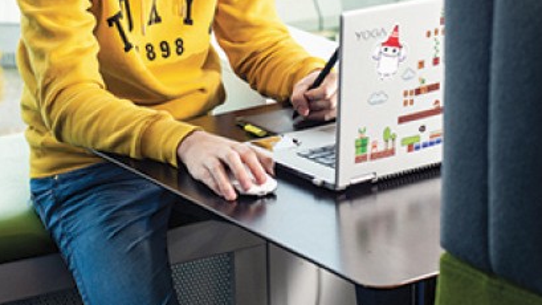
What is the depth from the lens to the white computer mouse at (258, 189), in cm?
189.1
